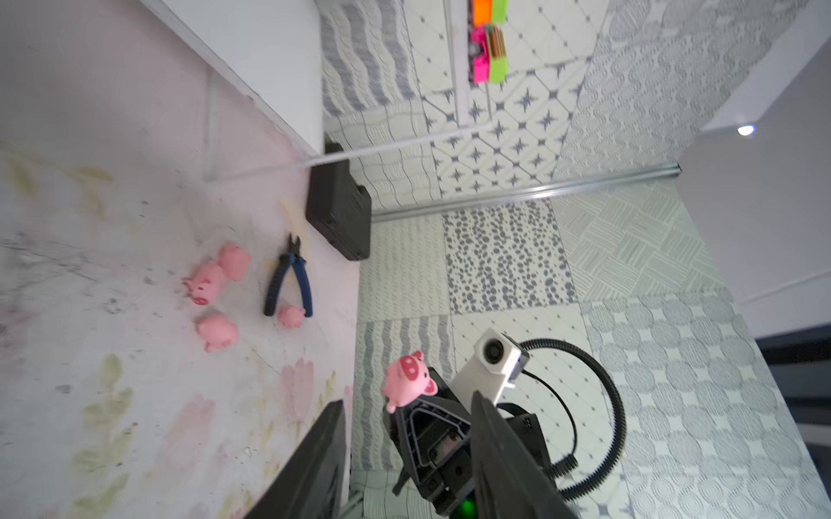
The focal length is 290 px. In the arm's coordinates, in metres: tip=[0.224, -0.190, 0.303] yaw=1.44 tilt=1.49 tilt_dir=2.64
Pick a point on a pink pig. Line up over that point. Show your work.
Pink pig: at (411, 382)
Going straight down, the gripper lands: left of the image
Gap right in the image ≈ 0.086 m
Gap up in the image ≈ 0.039 m
Image right, in the arm's axes = (cos(yaw), sin(yaw)) = (cos(1.44), sin(1.44)) = (0.130, 0.991)
Image up, in the arm's axes = (-sin(yaw), cos(yaw)) = (-0.991, 0.130)
Move = gap right * image right + gap up * image up = 0.086 * (0.130, 0.991) + 0.039 * (-0.991, 0.130) = (-0.027, 0.090) m
New position = tip + move = (0.224, -0.190) + (-0.027, 0.090) = (0.197, -0.100) m
Distance to move = sqrt((-0.027)^2 + 0.090^2) = 0.094 m
Lined up to begin with (within 0.02 m)? 0.094 >= 0.02, so no
